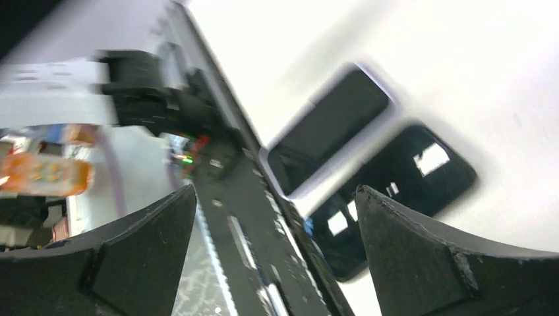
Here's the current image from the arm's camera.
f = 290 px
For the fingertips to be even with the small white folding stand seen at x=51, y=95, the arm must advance 6 inches.
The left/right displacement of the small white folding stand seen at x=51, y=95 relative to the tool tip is 9 inches left.
